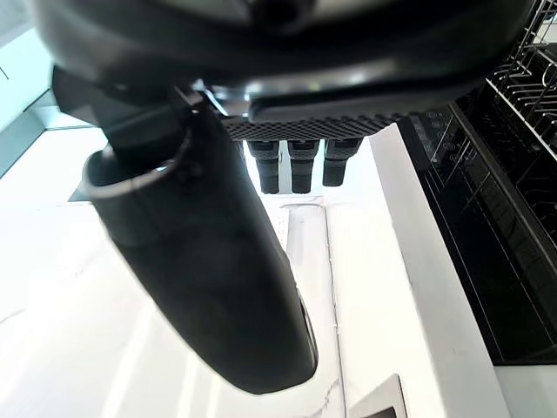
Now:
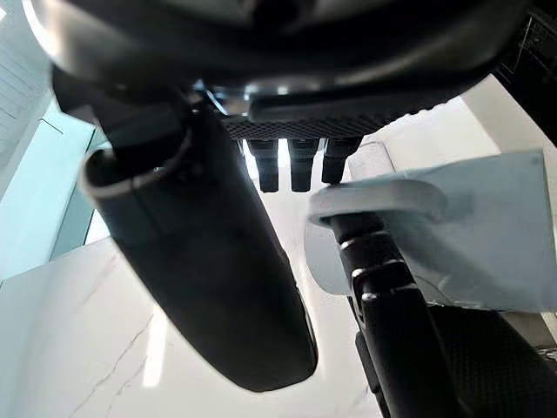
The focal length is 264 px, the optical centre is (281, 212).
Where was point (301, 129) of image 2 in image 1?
on the gripper
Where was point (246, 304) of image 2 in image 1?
on the gripper
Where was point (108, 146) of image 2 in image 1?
on the gripper
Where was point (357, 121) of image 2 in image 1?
on the gripper
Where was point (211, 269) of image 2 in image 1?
on the gripper
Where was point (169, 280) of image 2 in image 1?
on the gripper
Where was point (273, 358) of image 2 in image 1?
on the gripper
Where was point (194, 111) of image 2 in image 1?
on the gripper
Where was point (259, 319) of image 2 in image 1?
on the gripper
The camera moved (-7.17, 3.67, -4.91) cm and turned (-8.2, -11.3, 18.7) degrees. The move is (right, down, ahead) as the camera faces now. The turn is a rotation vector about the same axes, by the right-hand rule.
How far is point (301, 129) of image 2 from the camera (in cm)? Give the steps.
Same point in image 1: it moves with the camera, so can't triangulate
Depth by eye: about 7.9 cm
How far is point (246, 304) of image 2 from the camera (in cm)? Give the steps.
Same point in image 1: it moves with the camera, so can't triangulate
Depth by eye: about 6.3 cm
